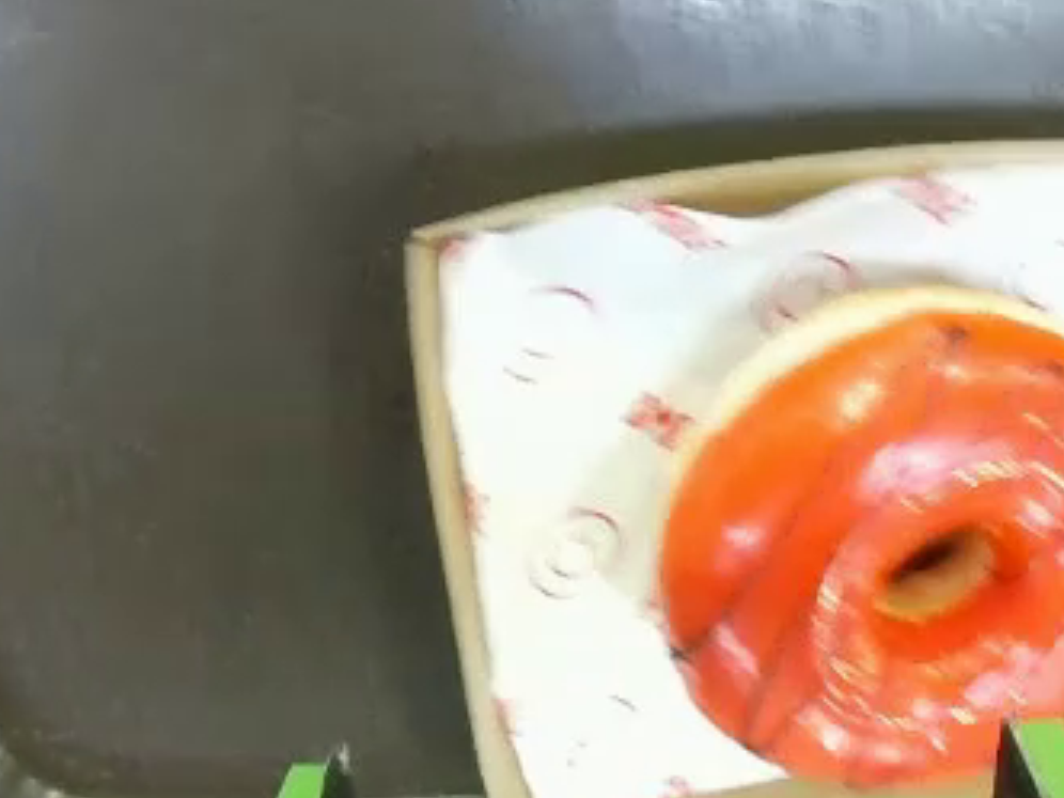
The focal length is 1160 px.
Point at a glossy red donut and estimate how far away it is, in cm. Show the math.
Location: (914, 533)
Endpoints: (776, 761), (1047, 321)
Size in pixels = √((1047 - 776)² + (761 - 321)²) = 517 px
True size ≈ 8.8 cm
Depth = focal length × true size / size in pixels = 1160 × 8.8 / 517 = 19.7 cm
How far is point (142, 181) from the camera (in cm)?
18.2
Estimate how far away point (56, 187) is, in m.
0.180
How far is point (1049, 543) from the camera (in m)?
0.185
